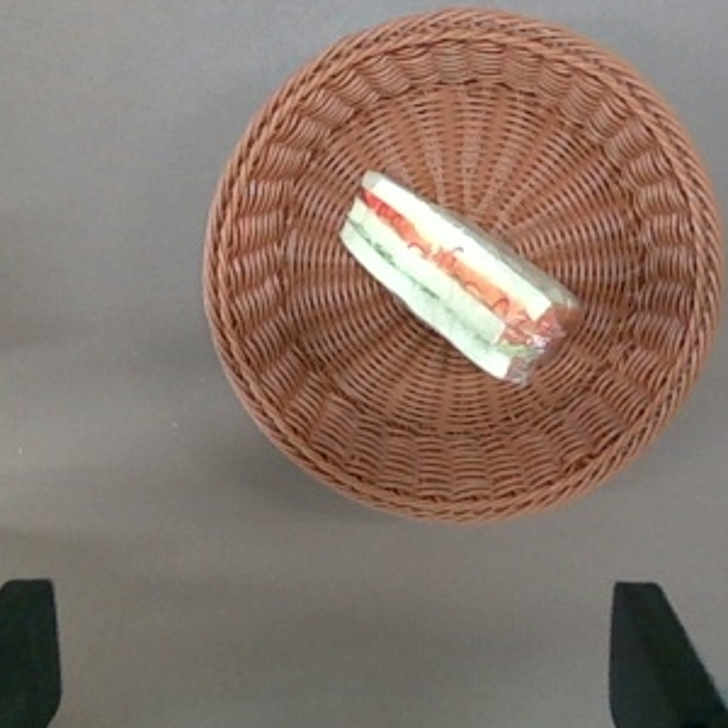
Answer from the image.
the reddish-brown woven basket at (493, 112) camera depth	21.8 inches
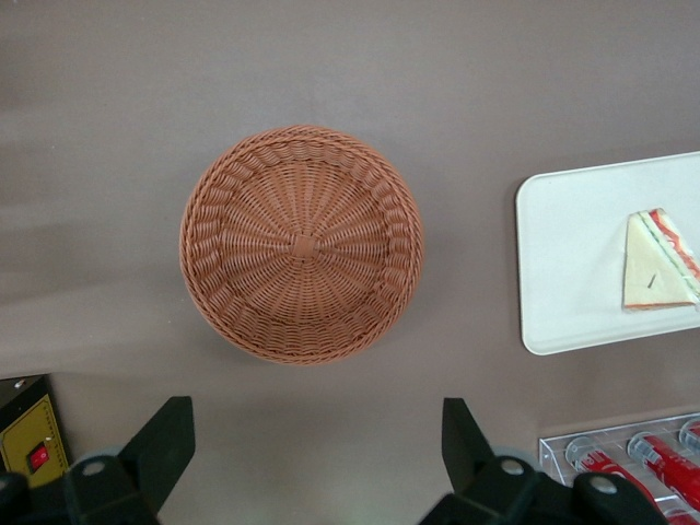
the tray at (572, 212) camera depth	23.4 inches
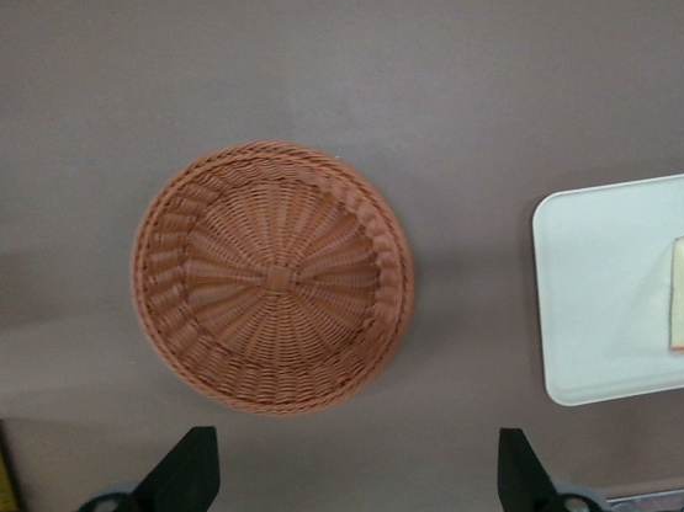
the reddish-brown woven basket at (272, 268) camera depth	21.0 inches
